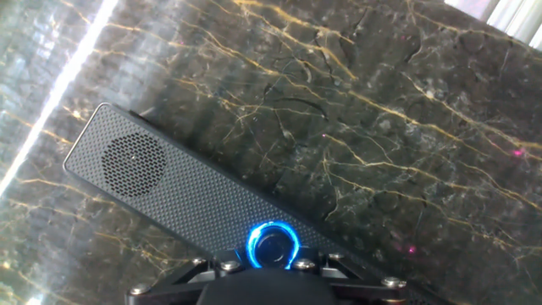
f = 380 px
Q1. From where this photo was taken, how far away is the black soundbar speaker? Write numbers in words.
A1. eleven inches

